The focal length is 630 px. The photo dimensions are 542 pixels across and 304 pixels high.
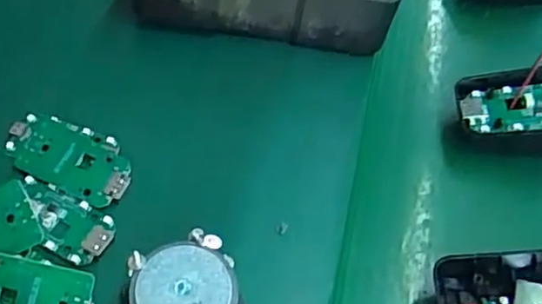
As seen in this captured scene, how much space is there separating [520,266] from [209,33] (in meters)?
0.216

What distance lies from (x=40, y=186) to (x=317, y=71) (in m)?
0.177

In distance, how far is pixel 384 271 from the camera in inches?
12.64

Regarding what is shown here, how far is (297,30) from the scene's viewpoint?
0.382 m

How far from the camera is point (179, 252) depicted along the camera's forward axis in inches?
10.51

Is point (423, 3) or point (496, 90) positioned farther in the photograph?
point (423, 3)

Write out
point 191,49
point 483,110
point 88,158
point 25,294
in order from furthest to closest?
point 191,49, point 483,110, point 88,158, point 25,294

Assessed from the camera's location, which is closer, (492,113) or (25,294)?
(25,294)

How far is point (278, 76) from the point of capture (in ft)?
1.283

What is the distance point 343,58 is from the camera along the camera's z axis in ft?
1.277

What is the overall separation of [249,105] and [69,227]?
0.135 meters

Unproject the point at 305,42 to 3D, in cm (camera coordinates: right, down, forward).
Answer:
(2.1, -6.8, 38.8)

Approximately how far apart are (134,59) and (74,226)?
14.4 centimetres

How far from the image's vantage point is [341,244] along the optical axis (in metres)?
0.326

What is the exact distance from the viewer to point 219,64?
15.75 inches

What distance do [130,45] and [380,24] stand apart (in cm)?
15.9

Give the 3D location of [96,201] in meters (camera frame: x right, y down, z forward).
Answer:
(-0.089, 0.026, 0.312)

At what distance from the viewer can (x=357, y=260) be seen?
32.3 centimetres

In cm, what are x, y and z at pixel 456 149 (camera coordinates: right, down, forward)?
(10.6, -0.2, 37.9)

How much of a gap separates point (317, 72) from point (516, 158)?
12.0 centimetres

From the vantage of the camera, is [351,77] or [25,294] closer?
[25,294]

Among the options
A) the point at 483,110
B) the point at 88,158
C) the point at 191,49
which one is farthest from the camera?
the point at 191,49

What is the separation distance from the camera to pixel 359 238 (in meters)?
0.330
